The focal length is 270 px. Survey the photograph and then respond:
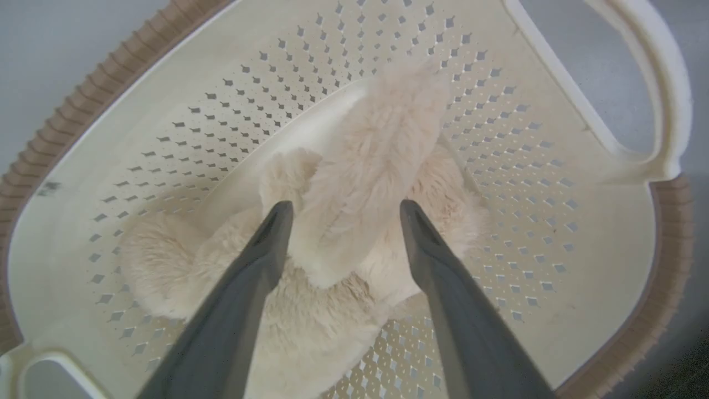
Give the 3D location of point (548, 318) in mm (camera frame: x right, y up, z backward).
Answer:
(108, -69, -145)

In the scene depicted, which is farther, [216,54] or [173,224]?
[173,224]

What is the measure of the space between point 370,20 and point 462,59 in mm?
64

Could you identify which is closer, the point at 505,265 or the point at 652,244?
the point at 652,244

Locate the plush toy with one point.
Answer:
(365, 166)

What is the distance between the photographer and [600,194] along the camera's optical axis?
14.0 cm

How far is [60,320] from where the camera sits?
137 mm

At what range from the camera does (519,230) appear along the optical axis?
0.655 feet

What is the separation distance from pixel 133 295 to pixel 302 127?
18.0cm

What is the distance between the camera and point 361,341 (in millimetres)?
163

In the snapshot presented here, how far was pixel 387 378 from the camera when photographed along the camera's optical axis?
0.608 ft

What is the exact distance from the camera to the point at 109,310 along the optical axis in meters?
0.160

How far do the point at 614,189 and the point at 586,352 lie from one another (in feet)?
0.264

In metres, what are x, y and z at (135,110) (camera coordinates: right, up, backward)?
(-0.109, 0.042, -0.134)

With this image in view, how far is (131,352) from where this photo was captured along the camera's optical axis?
0.159 meters

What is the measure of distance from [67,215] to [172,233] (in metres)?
0.056

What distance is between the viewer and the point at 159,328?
0.177 meters

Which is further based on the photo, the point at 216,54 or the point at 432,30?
the point at 432,30
